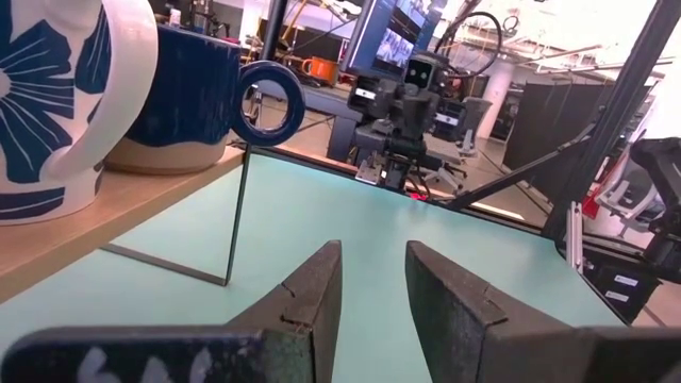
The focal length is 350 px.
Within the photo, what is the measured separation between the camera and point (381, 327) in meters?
0.352

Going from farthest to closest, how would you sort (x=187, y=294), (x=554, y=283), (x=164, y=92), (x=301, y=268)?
(x=554, y=283), (x=187, y=294), (x=164, y=92), (x=301, y=268)

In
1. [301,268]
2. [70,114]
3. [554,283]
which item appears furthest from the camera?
[554,283]

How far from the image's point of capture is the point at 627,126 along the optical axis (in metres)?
0.687

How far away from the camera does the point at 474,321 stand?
0.205ft

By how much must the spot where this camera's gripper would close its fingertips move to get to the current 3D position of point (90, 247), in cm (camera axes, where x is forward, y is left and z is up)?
(4.6, 12.5, -0.5)

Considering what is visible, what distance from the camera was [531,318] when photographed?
2.39 inches

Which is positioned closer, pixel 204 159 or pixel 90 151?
pixel 90 151

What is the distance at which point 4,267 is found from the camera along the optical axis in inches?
4.80

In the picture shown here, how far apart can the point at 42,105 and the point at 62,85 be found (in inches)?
0.41

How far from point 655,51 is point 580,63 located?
11.666 ft

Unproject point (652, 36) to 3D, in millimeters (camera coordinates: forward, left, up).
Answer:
(628, -569, 291)

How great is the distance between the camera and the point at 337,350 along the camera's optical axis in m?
0.310

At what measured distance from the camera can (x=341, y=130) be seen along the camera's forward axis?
120.8 cm

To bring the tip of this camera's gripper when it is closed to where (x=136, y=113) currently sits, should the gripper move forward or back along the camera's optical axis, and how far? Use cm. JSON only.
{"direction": "forward", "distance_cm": 4.0}

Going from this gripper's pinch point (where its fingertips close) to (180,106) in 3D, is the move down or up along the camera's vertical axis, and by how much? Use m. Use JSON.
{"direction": "up", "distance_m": 0.072}

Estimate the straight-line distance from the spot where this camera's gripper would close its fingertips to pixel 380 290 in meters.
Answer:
0.318

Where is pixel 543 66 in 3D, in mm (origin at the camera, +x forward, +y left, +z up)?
(3541, -2070, 1332)

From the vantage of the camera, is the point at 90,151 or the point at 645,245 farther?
the point at 645,245

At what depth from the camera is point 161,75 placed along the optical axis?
195mm

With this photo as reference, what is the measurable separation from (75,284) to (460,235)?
565mm

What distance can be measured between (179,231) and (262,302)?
0.398 m

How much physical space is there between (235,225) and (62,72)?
0.220 metres

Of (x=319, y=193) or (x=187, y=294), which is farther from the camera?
(x=319, y=193)

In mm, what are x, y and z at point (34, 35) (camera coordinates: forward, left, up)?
(121, 109, 56)

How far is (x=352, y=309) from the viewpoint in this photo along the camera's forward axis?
36.8 centimetres

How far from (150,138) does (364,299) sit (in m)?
0.275
